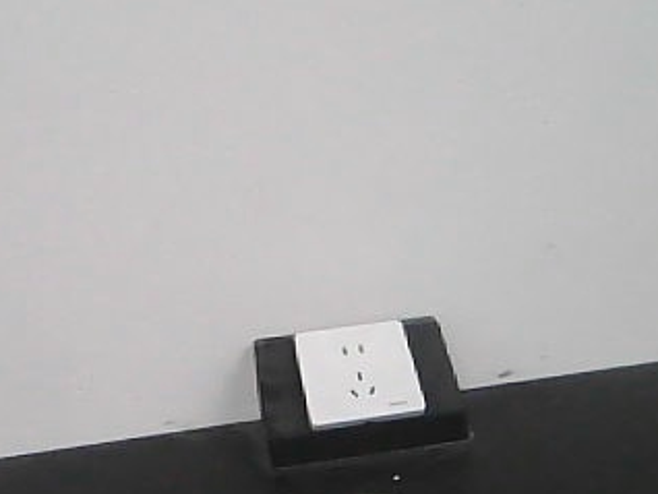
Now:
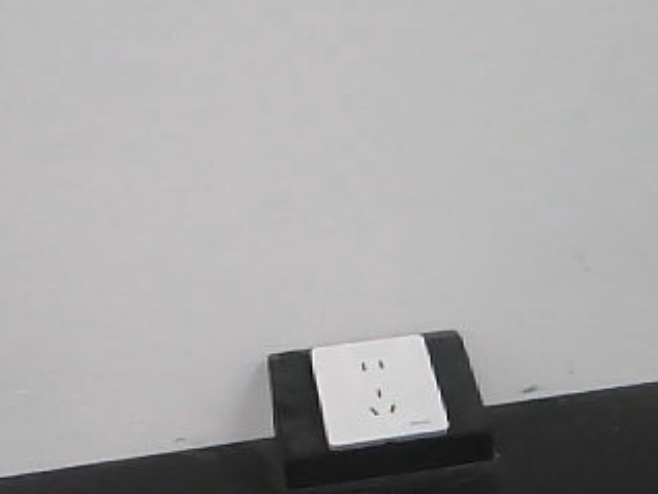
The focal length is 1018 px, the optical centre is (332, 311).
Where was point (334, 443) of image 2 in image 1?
[316, 423]
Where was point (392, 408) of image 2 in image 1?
[371, 390]
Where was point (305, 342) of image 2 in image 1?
[288, 327]
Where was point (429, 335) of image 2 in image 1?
[407, 322]
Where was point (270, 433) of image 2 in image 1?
[255, 415]
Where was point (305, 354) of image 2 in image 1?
[288, 339]
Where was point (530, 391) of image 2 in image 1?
[505, 375]
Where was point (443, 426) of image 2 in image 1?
[420, 407]
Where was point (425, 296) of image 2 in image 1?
[404, 284]
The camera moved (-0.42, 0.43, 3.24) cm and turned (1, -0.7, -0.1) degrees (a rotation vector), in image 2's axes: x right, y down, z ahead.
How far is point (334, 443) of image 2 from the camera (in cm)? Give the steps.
In image 1: (316, 423)
Lens distortion: small
With the camera's turn undone = (316, 423) rotated by (-1, 0.7, 0.1) degrees = (328, 441)
Parallax in x = 328 − 334 = -6 px, too small to triangulate
Depth ≈ 69.9 cm
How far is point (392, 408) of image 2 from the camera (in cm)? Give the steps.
In image 1: (371, 390)
Lens distortion: small
With the camera's turn undone = (371, 390) rotated by (-1, 0.7, 0.1) degrees = (383, 408)
Parallax in x = 383 − 392 = -9 px, too small to triangulate
Depth ≈ 71.6 cm
